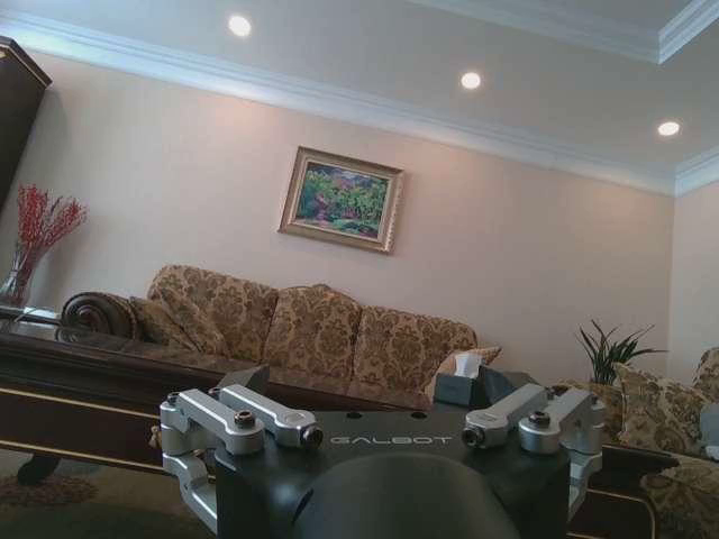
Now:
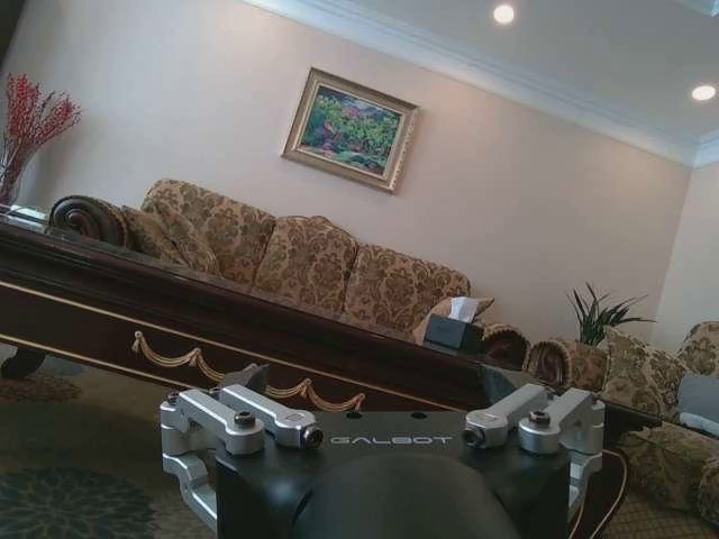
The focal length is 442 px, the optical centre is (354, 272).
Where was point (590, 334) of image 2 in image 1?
[604, 371]
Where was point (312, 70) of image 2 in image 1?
[300, 148]
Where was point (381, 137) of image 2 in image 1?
[371, 202]
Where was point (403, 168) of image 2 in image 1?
[396, 230]
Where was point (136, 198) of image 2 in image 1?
[143, 287]
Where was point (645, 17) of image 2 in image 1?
[599, 71]
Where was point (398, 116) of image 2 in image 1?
[385, 181]
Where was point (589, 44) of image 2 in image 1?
[553, 98]
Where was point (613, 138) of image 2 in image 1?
[593, 178]
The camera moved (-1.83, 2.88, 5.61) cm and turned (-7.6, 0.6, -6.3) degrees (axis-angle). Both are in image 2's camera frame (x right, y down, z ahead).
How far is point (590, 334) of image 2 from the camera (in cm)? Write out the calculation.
Same point in image 1: (604, 371)
Lens distortion: small
Without the rotation = (604, 371) rotated by (7.6, -0.6, 6.3) degrees = (583, 336)
Shift in x = 583 - 590 = -7 px, too small to triangulate
Depth ≈ 295.9 cm
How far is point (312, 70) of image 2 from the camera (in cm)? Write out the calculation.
Same point in image 1: (300, 148)
Lens distortion: small
Without the rotation = (300, 148) rotated by (7.6, -0.6, 6.3) degrees = (311, 76)
Shift in y = 76 - 70 = 6 px, too small to triangulate
Depth ≈ 301.1 cm
